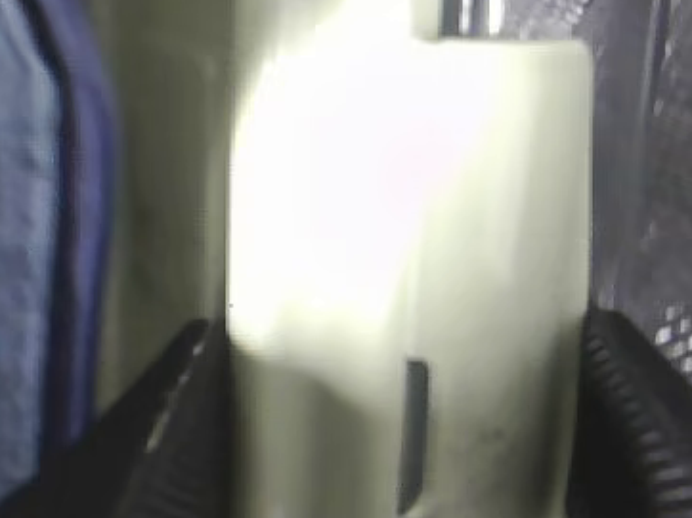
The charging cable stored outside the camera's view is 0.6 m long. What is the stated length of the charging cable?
The charging cable is stated to be 0.6 m long.
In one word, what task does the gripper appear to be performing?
Grasping
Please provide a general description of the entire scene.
A pale, off-white object with rounded corners and a narrow dark slot fills the centre of the view, and a bright glare covers much of its upper part. Dark, ridged gripper fingers are visible on both sides of it. Blue material lies along the left edge, and a shiny grey surface is visible on the right.
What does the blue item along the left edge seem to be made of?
Fabric, by its appearance
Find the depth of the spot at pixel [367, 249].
approx. 0.090 m
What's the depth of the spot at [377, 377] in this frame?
approx. 0.093 m
